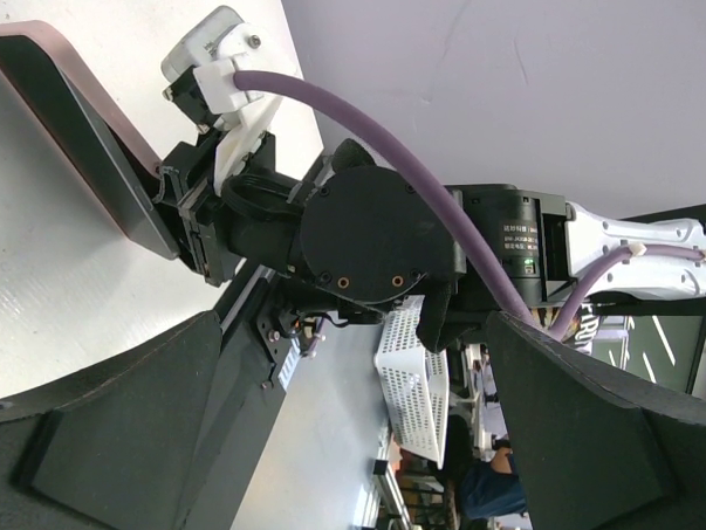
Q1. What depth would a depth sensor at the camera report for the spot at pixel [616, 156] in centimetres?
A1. 68.7 cm

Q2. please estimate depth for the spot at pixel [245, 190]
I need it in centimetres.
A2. 25.3 cm

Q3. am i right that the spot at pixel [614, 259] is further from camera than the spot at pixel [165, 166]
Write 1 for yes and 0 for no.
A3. 1

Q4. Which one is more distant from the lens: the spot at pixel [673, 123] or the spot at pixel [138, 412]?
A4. the spot at pixel [673, 123]

